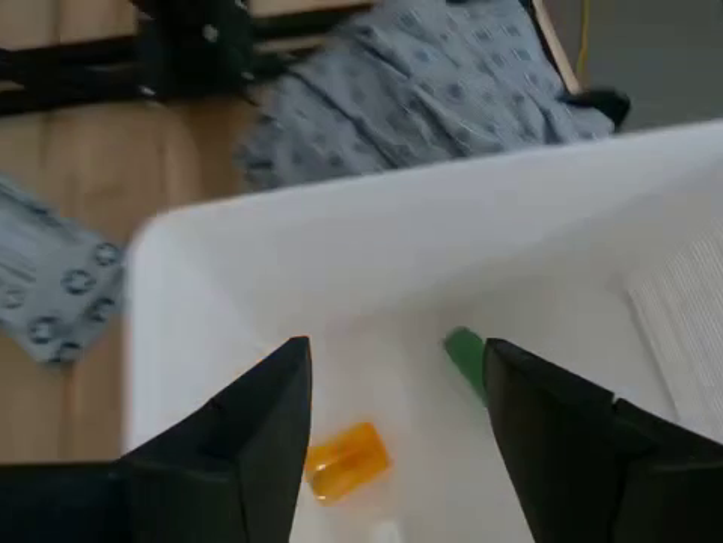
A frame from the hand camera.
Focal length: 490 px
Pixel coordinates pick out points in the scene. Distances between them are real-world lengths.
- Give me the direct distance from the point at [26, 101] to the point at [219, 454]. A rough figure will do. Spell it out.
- Twenty-four inches
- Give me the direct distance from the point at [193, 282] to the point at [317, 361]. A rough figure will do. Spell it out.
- Seven inches
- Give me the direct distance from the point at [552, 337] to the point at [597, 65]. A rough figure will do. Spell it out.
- Sixty-five inches
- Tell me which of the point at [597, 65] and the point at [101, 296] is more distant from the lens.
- The point at [597, 65]
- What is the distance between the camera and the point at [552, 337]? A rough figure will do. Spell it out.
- Seventeen inches
